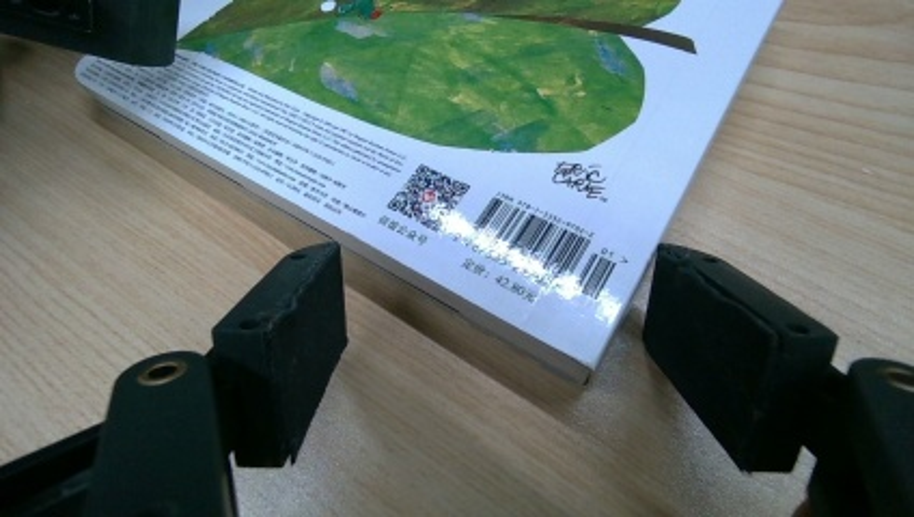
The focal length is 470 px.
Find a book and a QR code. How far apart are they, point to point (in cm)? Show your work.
Book: pixel (477, 134), depth: about 12.3 cm
QR code: pixel (430, 197), depth: about 11.5 cm
Difference in the image plane: about 2.1 cm
Depth difference = 12.3 - 11.5 = 0.8 cm
Distance = sqrt(difference in the image plane^2 + depth difference^2) = sqrt(2.1^2 + 0.8^2) = 2.2 cm
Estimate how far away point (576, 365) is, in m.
0.092
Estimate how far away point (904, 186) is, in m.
0.122
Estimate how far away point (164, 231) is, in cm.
13.3
